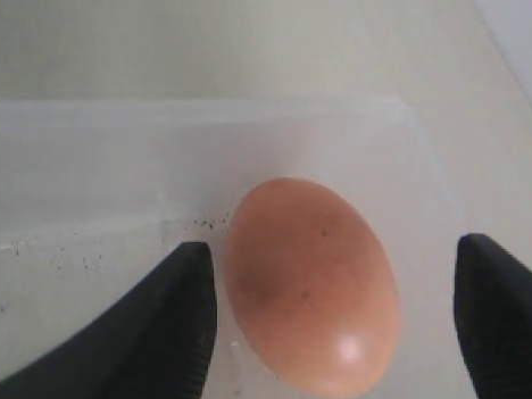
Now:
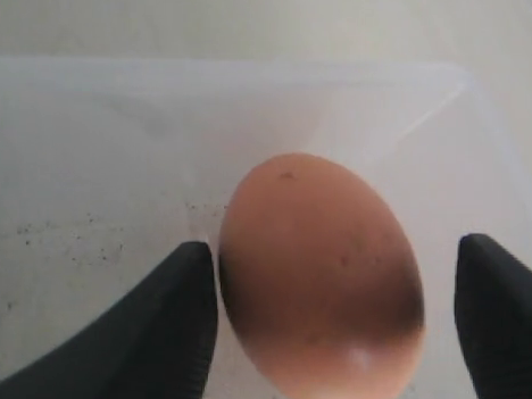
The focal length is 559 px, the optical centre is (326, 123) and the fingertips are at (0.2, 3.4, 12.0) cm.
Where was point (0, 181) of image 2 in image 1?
out of view
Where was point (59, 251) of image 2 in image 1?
[45, 261]
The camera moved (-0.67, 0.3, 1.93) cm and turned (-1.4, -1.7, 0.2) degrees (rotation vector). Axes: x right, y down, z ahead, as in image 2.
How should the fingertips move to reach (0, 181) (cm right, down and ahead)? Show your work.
Same point in image 1: out of view, so can't triangulate
Depth by eye ≈ 12.4 cm
Right of the camera = (x − centre x) × depth / focal length = (0 − 326) × 12.4 / 559 = -7.2 cm
Down from the camera = (y − centre y) × depth / focal length = (181 − 123) × 12.4 / 559 = 1.3 cm
From the fingertips = (right, down, depth) − fingertips = (-7.2, 1.3, 12.4) − (0.2, 3.4, 12.0) = (-7.4, -2.1, 0.4) cm
Would the fingertips close on that exact spot? no
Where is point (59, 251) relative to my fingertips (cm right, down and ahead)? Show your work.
Same point in image 1: (45, 261)
Lens distortion: small
Without the rotation = (45, 261) rotated by (1.4, 1.7, -0.2) degrees = (67, 246)
Shift in x = 67 − 59 = 8 px, too small to triangulate
Depth by eye ≈ 12.4 cm
Right of the camera = (x − centre x) × depth / focal length = (59 − 326) × 12.4 / 559 = -5.9 cm
Down from the camera = (y − centre y) × depth / focal length = (251 − 123) × 12.4 / 559 = 2.8 cm
From the fingertips = (right, down, depth) − fingertips = (-5.9, 2.8, 12.4) − (0.2, 3.4, 12.0) = (-6.1, -0.6, 0.4) cm
Would the fingertips close on that exact spot? no
